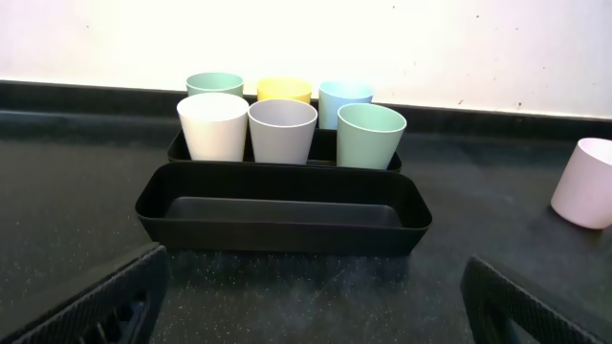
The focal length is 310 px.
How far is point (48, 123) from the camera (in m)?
0.475
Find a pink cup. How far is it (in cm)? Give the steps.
Pixel: (588, 183)
Edge pixels: (581, 139), (581, 225)
Size in pixels = 225 - 139 = 86 px
Actual size ~ 10.0 cm
Depth = focal length * actual size / size in pixels = 310 * 10.0 / 86 = 36.0 cm
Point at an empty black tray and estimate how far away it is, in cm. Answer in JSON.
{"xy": [282, 210], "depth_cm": 33.6}
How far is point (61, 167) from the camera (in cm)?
37.9
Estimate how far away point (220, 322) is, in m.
0.229
